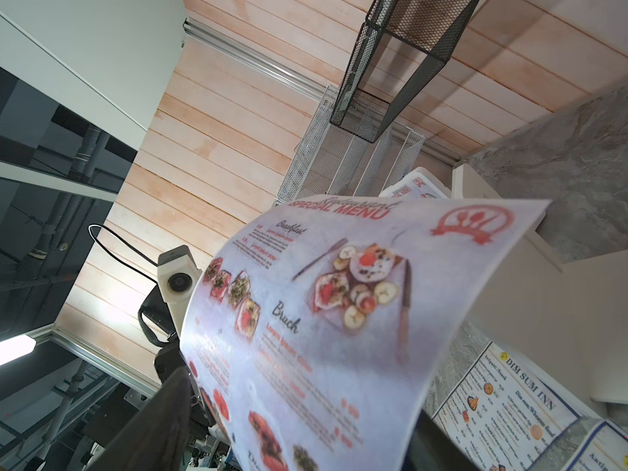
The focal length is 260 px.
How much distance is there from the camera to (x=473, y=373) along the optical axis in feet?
1.468

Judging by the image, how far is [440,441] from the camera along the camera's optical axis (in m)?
0.061

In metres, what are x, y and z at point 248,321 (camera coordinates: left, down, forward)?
(0.024, 0.029, 0.093)

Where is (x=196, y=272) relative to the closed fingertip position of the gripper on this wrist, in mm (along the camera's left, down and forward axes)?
(103, -18, 138)

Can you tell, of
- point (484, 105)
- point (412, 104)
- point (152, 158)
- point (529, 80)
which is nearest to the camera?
point (529, 80)

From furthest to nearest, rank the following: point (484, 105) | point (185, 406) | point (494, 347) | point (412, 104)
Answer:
point (412, 104), point (484, 105), point (494, 347), point (185, 406)

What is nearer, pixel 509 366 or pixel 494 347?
pixel 509 366

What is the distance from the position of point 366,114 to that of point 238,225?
0.503 m

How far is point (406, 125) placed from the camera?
85.0 cm

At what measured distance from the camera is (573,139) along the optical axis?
473 millimetres

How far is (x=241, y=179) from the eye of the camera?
869 millimetres

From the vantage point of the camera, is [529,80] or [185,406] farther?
[529,80]

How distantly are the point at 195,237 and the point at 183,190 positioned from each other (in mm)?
158

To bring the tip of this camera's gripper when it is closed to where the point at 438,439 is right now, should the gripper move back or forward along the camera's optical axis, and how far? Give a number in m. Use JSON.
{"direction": "back", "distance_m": 0.033}

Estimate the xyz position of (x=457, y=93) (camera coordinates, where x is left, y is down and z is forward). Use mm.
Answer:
(-337, -318, 675)

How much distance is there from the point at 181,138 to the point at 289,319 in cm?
95.5

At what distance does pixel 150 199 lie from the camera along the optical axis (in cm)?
85.5

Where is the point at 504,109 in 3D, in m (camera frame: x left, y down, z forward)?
(-0.425, -0.268, 0.654)

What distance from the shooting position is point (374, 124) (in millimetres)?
735

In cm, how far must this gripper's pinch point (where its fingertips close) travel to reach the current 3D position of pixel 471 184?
29.5

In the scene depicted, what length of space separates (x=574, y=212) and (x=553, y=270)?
0.106m

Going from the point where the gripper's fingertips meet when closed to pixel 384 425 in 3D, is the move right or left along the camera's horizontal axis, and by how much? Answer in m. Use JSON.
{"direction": "right", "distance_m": 0.022}

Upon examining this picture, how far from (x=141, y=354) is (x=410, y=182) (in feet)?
3.205

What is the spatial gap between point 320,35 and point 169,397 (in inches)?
31.25

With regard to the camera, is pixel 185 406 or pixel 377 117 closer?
pixel 185 406

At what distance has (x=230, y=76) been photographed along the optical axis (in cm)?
86.0

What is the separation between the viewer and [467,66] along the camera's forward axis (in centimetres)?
59.8
